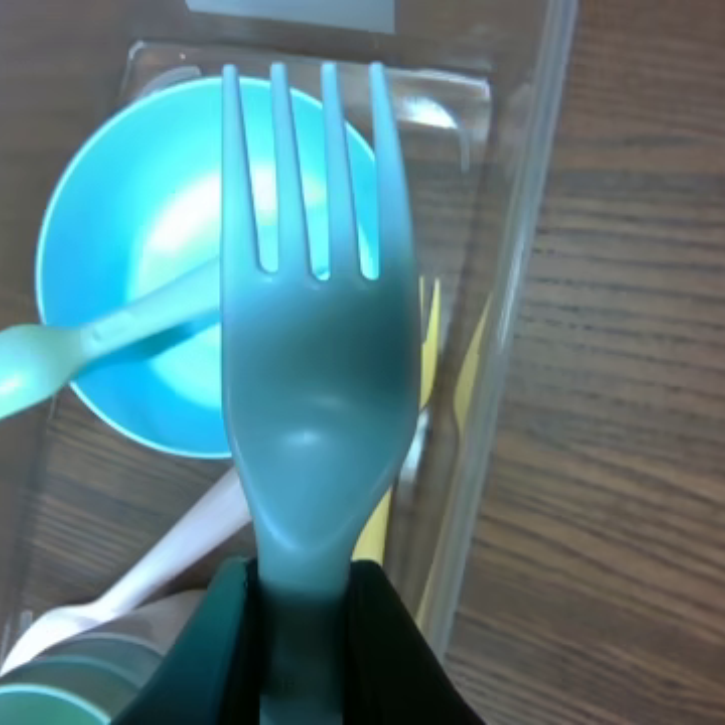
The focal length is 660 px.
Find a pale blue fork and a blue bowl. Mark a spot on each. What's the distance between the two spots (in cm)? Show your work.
Pale blue fork: pixel (319, 333), depth: about 9.2 cm
Blue bowl: pixel (131, 218), depth: about 23.7 cm
Offset across the image: about 7.9 cm
Depth offset = 23.7 - 9.2 = 14.5 cm
Total distance = sqrt(offset across the image^2 + depth offset^2) = sqrt(7.9^2 + 14.5^2) = 16.5 cm
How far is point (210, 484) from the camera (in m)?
0.269
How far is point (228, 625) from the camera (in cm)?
7.2
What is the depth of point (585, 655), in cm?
23.8
